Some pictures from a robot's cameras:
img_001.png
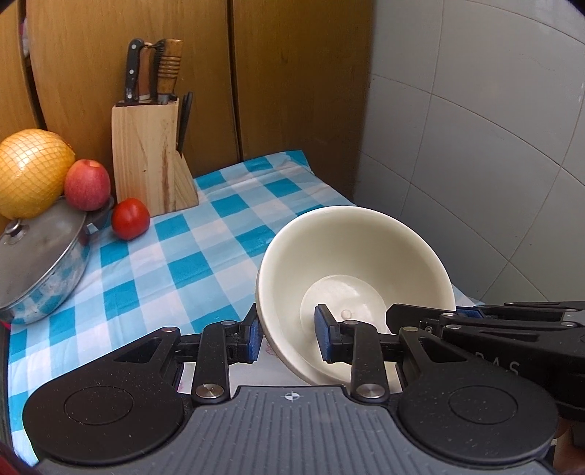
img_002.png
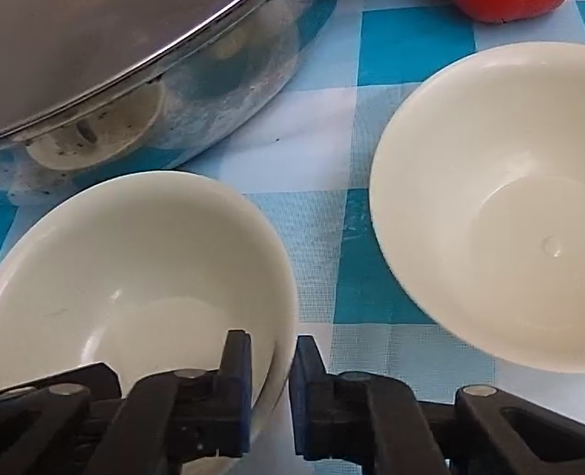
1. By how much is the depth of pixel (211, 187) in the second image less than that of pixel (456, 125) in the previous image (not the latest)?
0.302 m
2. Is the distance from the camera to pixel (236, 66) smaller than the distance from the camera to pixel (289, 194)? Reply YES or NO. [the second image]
YES
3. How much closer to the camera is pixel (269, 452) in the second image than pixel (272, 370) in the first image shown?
0.068 m
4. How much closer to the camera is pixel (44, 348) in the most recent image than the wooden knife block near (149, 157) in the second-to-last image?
0.211 m
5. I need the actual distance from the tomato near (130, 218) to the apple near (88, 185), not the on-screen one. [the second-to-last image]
0.094 m
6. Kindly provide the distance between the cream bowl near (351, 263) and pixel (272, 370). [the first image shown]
0.138 m
